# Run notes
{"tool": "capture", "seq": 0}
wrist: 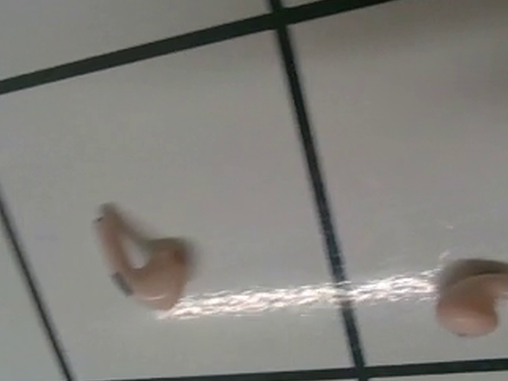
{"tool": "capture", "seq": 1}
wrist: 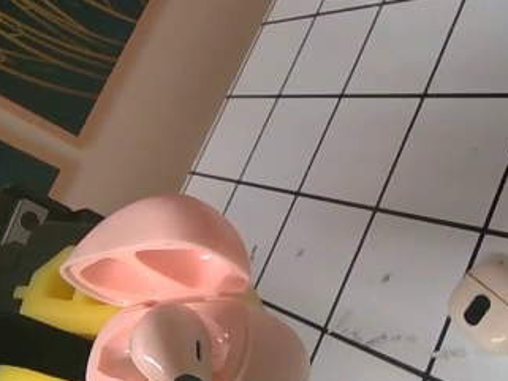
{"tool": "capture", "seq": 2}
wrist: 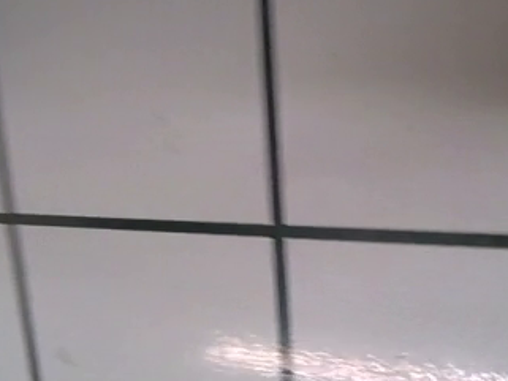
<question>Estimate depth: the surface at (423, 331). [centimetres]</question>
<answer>16.7</answer>
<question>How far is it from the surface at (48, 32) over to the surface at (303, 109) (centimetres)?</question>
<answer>8.6</answer>
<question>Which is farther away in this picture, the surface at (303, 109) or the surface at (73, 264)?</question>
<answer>surface at (73, 264)</answer>
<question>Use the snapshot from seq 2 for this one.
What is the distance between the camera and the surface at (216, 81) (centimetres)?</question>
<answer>17.8</answer>
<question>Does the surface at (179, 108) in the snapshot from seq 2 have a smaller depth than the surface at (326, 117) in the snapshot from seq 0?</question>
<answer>no</answer>
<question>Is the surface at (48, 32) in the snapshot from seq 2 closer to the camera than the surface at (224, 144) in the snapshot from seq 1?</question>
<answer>yes</answer>
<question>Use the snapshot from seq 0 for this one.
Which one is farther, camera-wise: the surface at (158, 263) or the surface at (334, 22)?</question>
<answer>surface at (158, 263)</answer>
